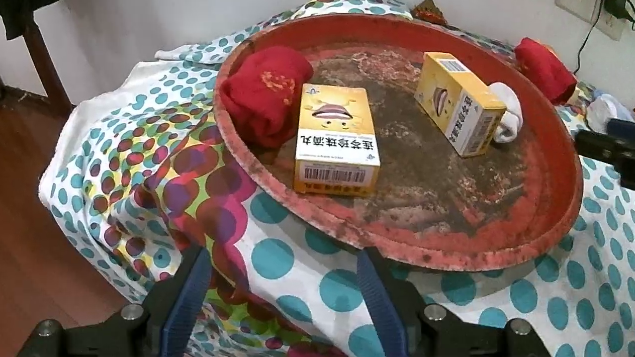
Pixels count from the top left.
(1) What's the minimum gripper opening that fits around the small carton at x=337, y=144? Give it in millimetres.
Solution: 50 mm.
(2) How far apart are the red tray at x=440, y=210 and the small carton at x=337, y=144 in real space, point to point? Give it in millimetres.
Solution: 84 mm.
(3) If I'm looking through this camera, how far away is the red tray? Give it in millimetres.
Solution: 188 mm.
